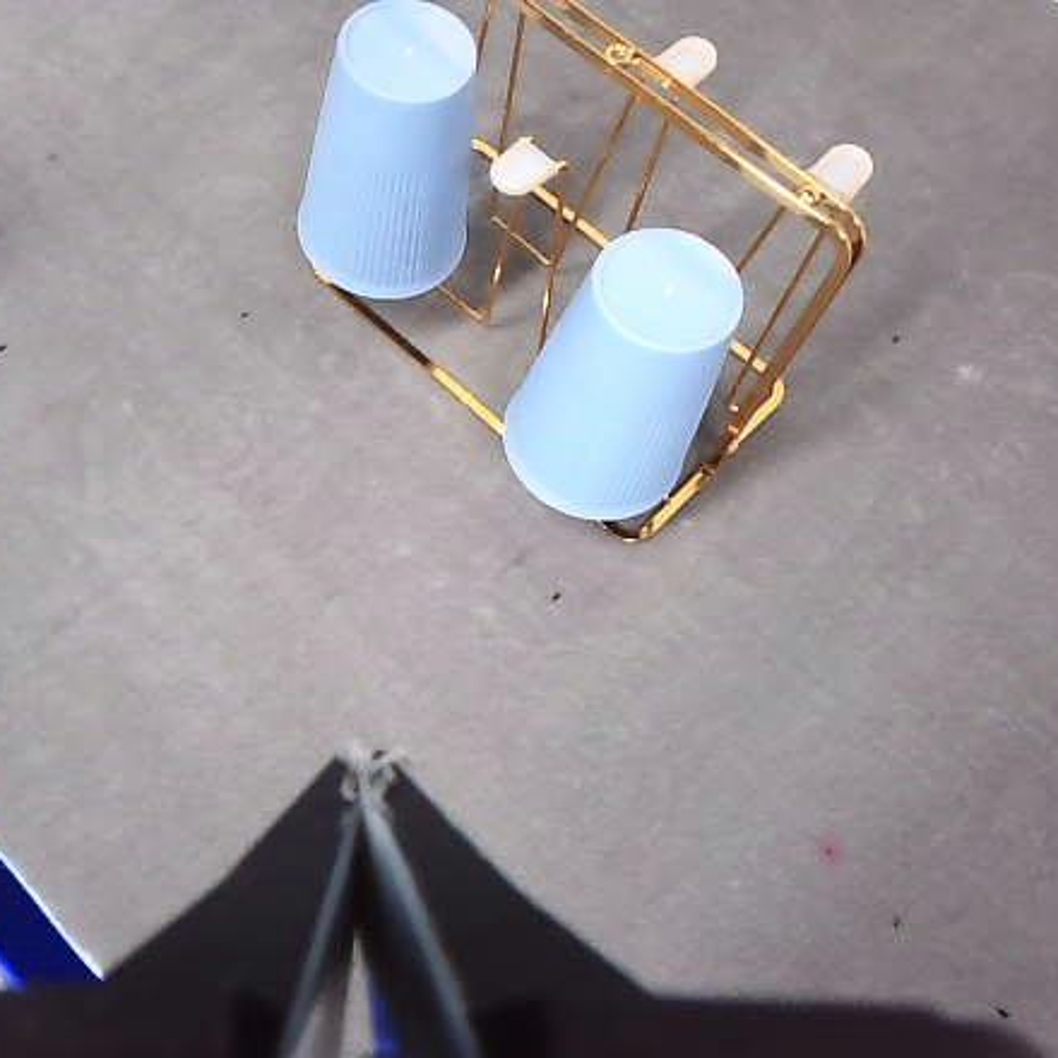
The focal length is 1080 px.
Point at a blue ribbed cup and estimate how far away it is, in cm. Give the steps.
Position in the image: (383, 205)
Edges: (315, 144), (469, 153)
Span in pixels = √((469 − 315)² + (153 − 144)²) = 154 px
Real span ≈ 6.4 cm
Depth = focal length × real span / span in pixels = 1080 × 6.4 / 154 = 44.9 cm
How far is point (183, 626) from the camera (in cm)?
49.1
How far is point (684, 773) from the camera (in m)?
0.477
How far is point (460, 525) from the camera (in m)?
0.518
